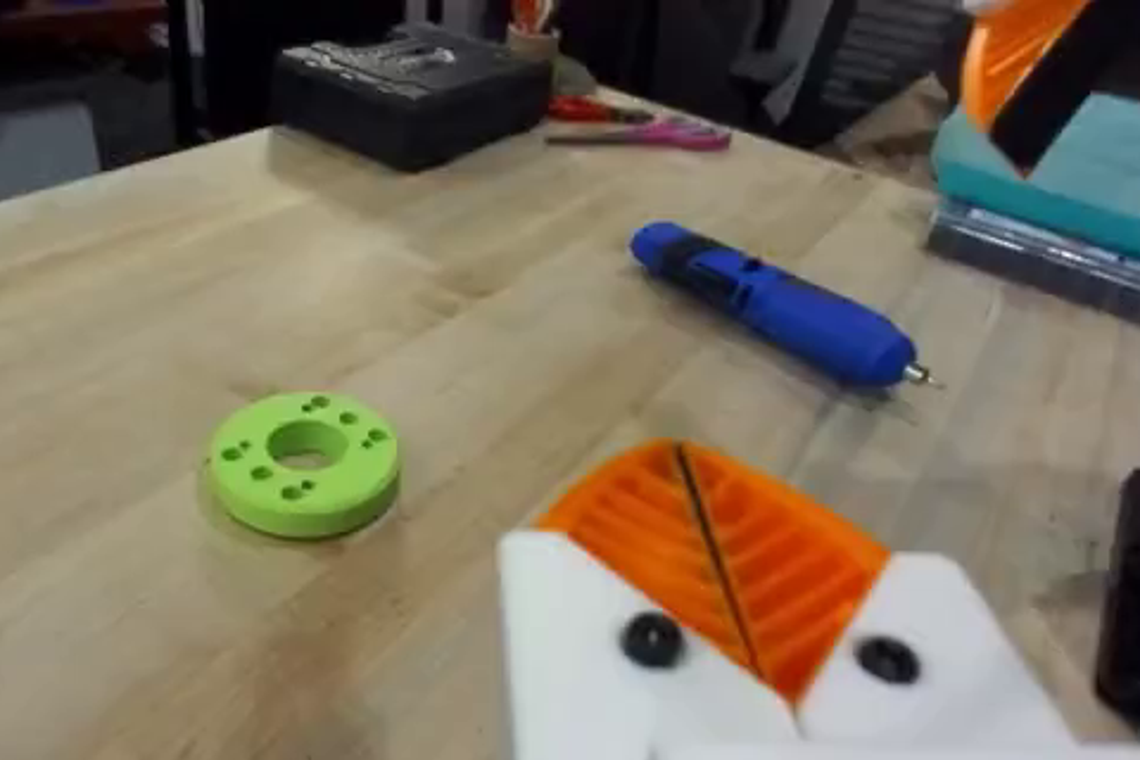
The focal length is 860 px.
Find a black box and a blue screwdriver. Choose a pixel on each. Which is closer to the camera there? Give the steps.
Black box: pixel (407, 98), depth ≈ 70.0 cm
Blue screwdriver: pixel (770, 302), depth ≈ 55.0 cm
Comparison: 55.0 < 70.0
Answer: blue screwdriver
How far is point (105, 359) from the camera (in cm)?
47.3
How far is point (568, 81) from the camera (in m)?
0.946
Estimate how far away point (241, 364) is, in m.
0.485
